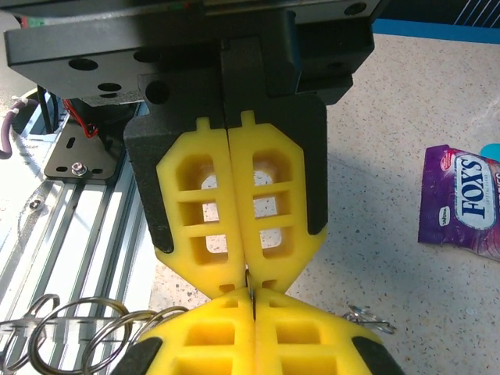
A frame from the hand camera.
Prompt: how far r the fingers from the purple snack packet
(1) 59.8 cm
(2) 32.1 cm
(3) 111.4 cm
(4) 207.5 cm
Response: 2

